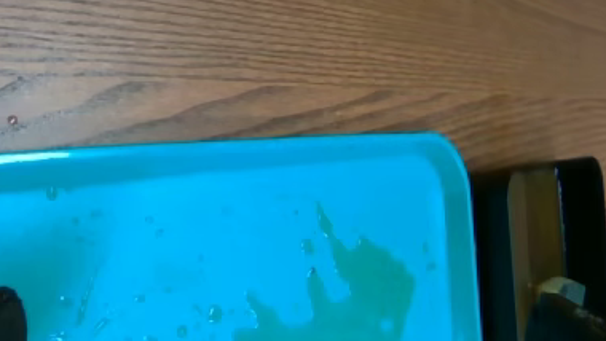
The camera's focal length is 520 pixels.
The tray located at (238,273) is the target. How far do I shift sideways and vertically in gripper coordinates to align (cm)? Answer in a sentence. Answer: The alignment correction needed for the tray located at (238,273) in the tool frame is 1.9 cm to the left and 11.2 cm down.
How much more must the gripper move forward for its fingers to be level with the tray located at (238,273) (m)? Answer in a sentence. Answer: The along-axis distance from the fingertips to the tray located at (238,273) works out to 0.139 m.
